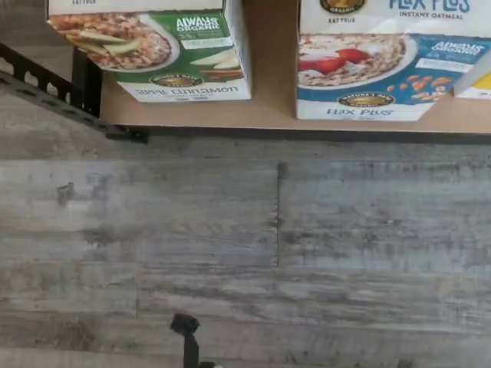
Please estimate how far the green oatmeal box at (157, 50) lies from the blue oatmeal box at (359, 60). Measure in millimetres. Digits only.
155

